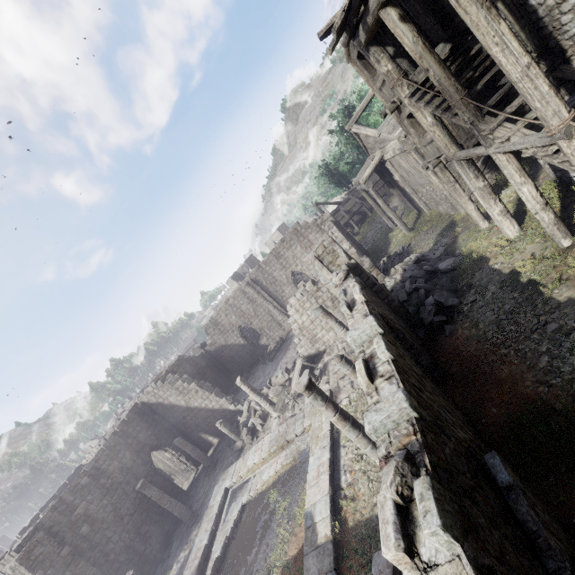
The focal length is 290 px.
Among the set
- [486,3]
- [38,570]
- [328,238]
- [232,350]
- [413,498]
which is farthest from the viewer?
[232,350]

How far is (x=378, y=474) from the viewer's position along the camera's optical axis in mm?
9047

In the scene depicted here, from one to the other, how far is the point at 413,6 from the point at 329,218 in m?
16.8

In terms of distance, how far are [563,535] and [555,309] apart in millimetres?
5562

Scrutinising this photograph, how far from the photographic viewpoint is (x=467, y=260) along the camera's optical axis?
1198 centimetres

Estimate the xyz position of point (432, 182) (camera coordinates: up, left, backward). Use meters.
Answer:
(5.92, -8.21, -16.27)

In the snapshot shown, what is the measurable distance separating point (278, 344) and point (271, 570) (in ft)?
60.3

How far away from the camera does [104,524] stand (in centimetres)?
1630

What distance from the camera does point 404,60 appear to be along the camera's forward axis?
9.48 metres

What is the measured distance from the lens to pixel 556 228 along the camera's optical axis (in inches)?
342

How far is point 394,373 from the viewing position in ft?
16.4

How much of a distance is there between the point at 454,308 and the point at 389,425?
898cm

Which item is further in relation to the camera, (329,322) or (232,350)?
(232,350)

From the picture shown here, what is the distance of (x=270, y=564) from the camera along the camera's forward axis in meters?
10.3

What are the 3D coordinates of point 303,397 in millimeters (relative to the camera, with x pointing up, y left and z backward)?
(-6502, -929, -16984)

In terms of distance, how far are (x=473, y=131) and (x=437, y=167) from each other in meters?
4.59

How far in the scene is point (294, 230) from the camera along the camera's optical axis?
26.5m

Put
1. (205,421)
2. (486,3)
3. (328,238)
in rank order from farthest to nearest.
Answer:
(205,421) → (328,238) → (486,3)

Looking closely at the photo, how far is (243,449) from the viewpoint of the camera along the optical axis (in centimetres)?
1833

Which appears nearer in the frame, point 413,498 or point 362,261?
point 413,498

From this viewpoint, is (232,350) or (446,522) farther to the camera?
(232,350)

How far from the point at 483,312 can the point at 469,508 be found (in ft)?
27.4

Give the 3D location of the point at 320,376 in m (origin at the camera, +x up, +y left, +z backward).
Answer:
(-5.29, -1.94, -17.02)
